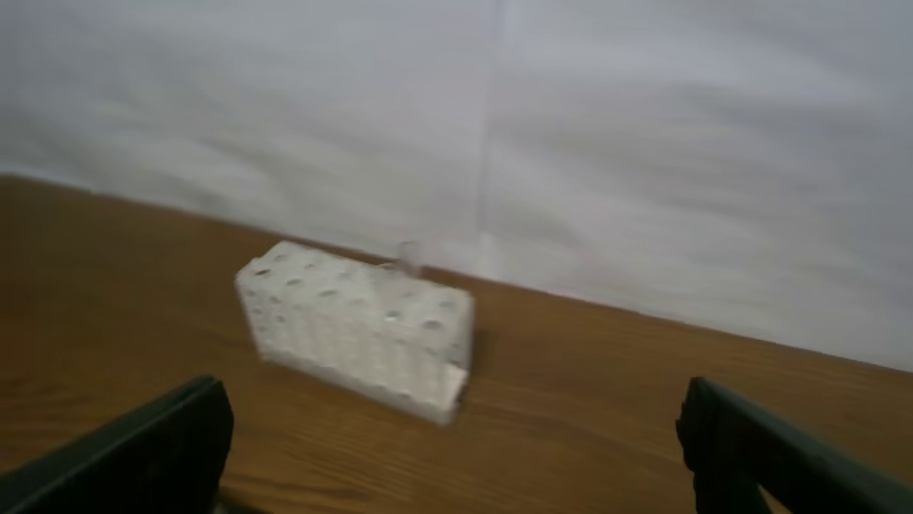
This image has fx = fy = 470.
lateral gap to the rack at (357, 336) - left by 7.6cm
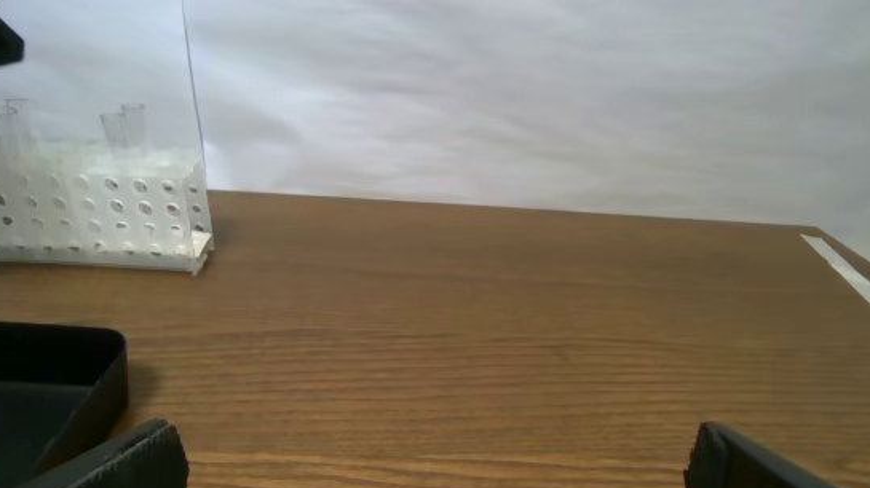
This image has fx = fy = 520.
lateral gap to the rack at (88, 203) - left by 28.4cm
